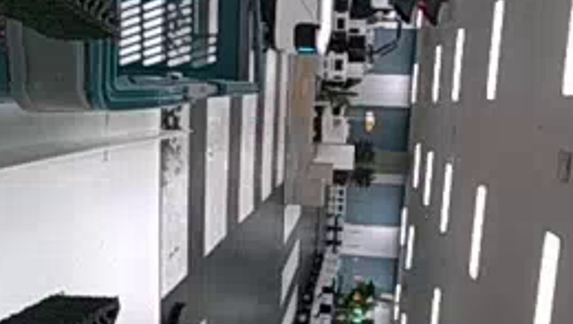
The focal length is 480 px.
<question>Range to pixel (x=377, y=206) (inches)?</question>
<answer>The depth is 465.0 in.</answer>
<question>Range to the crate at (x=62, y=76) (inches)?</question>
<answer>The depth is 7.9 in.</answer>
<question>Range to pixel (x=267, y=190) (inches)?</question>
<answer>The depth is 213.4 in.</answer>
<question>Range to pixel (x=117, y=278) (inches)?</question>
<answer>The depth is 21.9 in.</answer>
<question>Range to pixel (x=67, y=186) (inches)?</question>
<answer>The depth is 17.6 in.</answer>
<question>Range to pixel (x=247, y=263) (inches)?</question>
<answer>The depth is 183.0 in.</answer>
